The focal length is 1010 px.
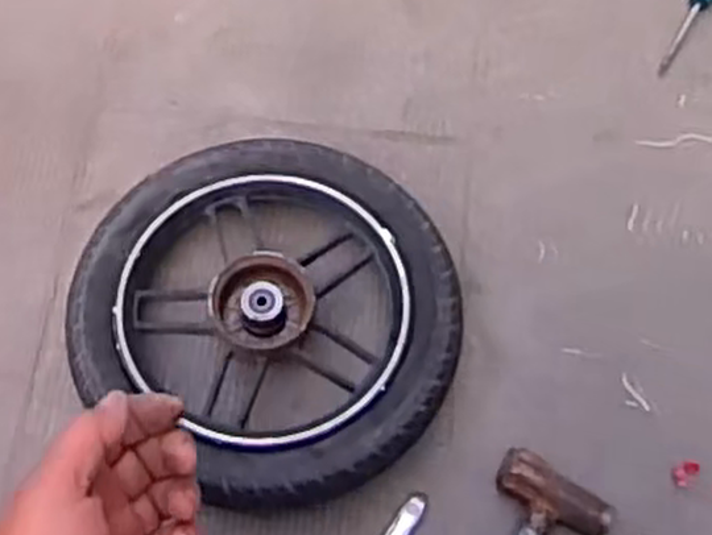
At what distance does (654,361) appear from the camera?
951 millimetres

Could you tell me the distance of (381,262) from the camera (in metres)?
0.922

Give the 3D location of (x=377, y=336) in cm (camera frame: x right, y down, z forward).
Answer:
(1.9, 6.5, 94.1)

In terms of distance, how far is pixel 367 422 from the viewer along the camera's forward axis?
846mm

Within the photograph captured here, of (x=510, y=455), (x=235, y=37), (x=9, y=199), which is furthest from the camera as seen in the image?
(x=235, y=37)

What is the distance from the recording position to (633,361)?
949 millimetres

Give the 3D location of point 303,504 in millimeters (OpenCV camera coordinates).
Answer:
(-45, 204, 863)

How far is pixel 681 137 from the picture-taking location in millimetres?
1036

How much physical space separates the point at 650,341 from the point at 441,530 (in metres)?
0.268

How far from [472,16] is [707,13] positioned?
0.244 metres

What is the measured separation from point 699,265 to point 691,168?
0.341 feet

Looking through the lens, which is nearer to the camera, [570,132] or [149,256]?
[149,256]

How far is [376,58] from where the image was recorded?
1075 millimetres

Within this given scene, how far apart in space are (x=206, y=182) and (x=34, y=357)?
23.1cm

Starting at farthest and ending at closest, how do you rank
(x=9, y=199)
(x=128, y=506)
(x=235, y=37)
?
(x=235, y=37), (x=9, y=199), (x=128, y=506)

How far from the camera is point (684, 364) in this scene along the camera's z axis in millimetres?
952

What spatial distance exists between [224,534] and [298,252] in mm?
267

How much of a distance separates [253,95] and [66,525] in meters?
0.747

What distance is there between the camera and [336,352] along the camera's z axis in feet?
3.003

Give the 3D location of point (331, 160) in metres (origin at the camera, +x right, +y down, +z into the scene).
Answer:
(-0.024, -0.100, 0.946)

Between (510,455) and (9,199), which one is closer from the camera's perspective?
(510,455)

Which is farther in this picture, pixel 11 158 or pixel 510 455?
pixel 11 158

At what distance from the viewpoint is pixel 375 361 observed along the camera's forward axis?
87.8 cm
